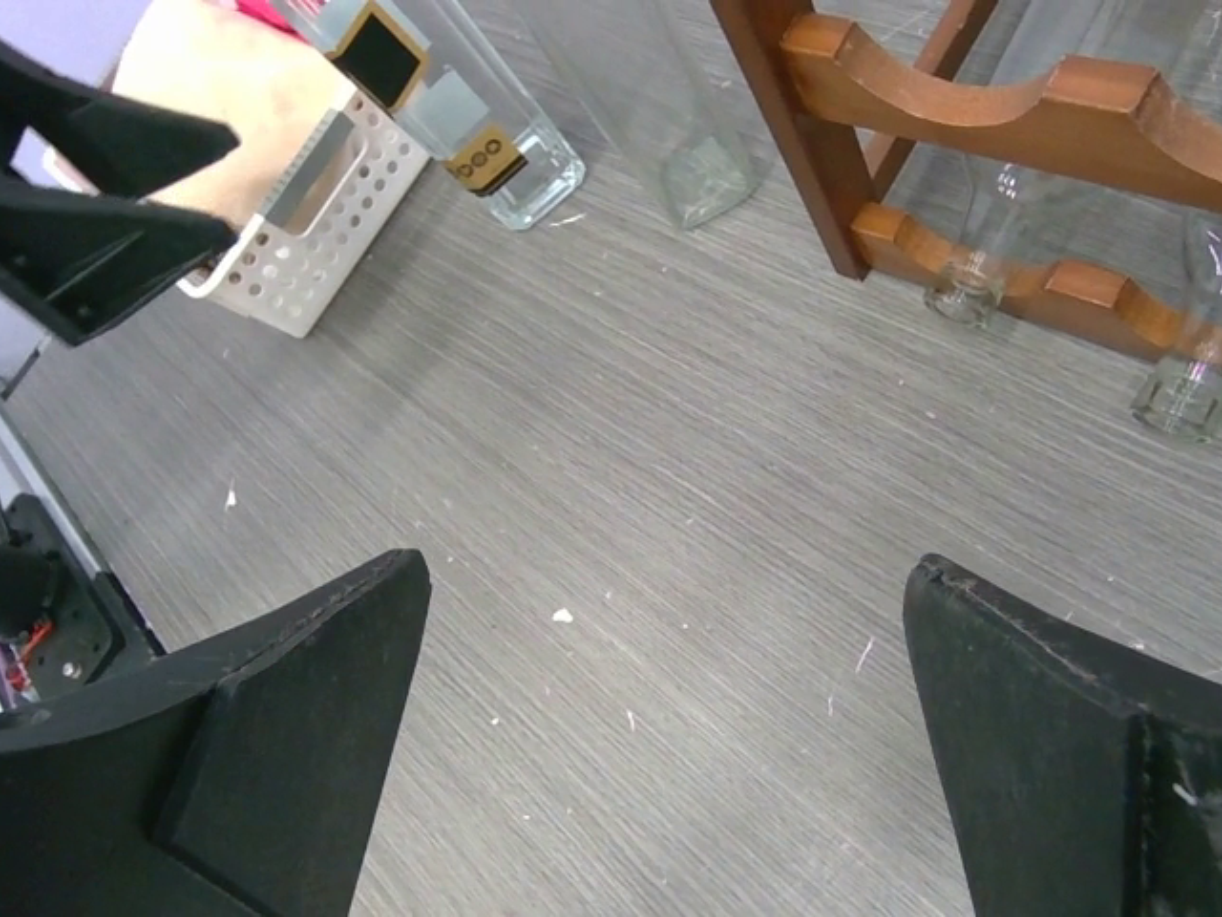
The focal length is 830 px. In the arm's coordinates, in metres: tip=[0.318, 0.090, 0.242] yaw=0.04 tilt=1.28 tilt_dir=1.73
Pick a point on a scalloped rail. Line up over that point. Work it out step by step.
Scalloped rail: at (1098, 125)
Spot straight below the gripper: (869, 702)
Gap right in the picture ~ 0.102 m
Gap up in the picture ~ 0.138 m
Picture right, in the arm's axes = (cos(yaw), sin(yaw)) = (cos(0.04), sin(0.04)) = (0.999, 0.040)
Picture up, in the arm's axes = (-sin(yaw), cos(yaw)) = (-0.040, 0.999)
Move = gap right * picture right + gap up * picture up = 0.102 * (0.999, 0.040) + 0.138 * (-0.040, 0.999) = (0.096, 0.142) m
Goal = tip + move = (0.318, 0.090) + (0.096, 0.142) = (0.414, 0.232) m
Distance to move = sqrt(0.096**2 + 0.142**2) = 0.171 m
Lined up before moving (within 0.02 m)? 0.171 >= 0.02, so no
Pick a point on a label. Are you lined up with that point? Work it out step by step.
Label: at (491, 161)
Spot straight below the gripper: (869, 702)
Gap right in the picture ~ -0.172 m
Gap up in the picture ~ 0.293 m
Picture right, in the arm's axes = (cos(yaw), sin(yaw)) = (cos(0.04), sin(0.04)) = (0.999, 0.040)
Picture up, in the arm's axes = (-sin(yaw), cos(yaw)) = (-0.040, 0.999)
Move = gap right * picture right + gap up * picture up = -0.172 * (0.999, 0.040) + 0.293 * (-0.040, 0.999) = (-0.184, 0.286) m
Goal = tip + move = (0.318, 0.090) + (-0.184, 0.286) = (0.134, 0.376) m
Distance to move = sqrt((-0.184)**2 + 0.286**2) = 0.340 m
Lined up (within 0.02 m)? 0.340 >= 0.02, so no
